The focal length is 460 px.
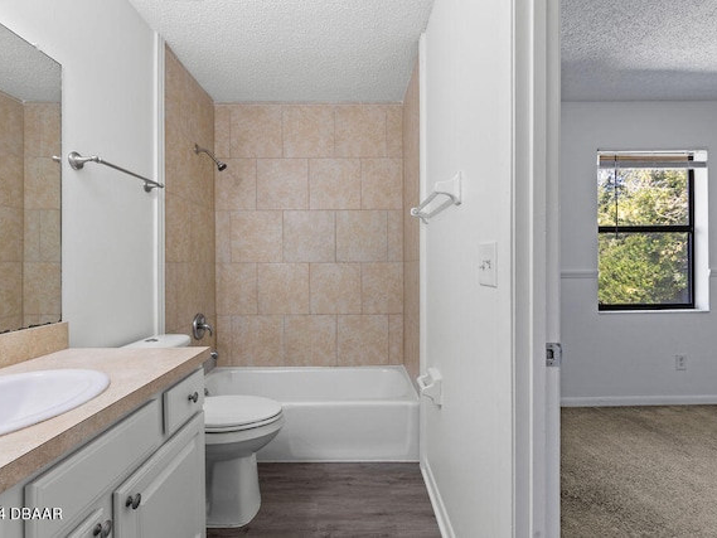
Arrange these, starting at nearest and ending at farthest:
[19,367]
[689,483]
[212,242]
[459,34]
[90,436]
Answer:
[90,436] < [19,367] < [459,34] < [689,483] < [212,242]

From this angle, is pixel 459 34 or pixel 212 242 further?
pixel 212 242

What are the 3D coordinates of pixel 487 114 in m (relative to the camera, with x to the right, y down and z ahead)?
(0.35, -0.43, 1.25)

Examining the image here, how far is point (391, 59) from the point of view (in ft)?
8.51

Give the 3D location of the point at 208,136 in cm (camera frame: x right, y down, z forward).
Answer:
(-101, -89, 306)

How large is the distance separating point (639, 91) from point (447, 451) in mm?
2859

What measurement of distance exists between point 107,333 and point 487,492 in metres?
1.52

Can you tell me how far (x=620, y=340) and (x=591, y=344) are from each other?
217mm

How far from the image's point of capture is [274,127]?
3.20 metres

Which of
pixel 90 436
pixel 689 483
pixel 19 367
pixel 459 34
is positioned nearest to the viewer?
pixel 90 436

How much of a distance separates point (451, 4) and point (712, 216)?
9.40 feet

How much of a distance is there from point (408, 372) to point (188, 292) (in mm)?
1460

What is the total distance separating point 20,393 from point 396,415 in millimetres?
1807

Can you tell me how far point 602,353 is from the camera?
338 centimetres

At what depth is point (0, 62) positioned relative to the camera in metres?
1.32

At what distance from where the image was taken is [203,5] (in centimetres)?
205

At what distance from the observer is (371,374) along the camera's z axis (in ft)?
10.4

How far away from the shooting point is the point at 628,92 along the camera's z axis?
318 cm

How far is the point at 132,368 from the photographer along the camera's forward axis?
1.24 meters

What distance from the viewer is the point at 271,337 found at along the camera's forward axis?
323 centimetres

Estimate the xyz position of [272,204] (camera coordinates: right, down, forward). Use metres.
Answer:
(-0.60, -0.45, 3.22)

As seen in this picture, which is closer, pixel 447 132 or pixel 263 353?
pixel 447 132
